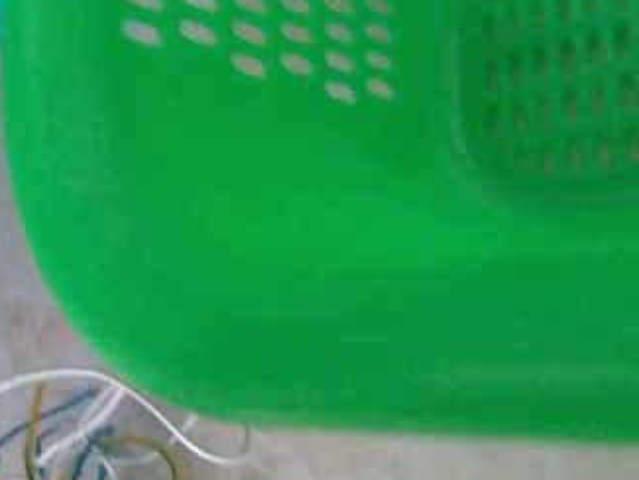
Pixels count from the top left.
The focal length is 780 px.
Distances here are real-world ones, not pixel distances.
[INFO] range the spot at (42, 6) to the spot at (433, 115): 0.090 m
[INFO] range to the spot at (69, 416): 0.284 m
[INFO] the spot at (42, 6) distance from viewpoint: 0.136 m
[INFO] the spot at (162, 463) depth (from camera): 0.249 m
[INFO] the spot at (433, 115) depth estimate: 0.185 m
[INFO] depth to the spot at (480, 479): 0.177 m
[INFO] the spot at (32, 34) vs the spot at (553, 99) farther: the spot at (553, 99)
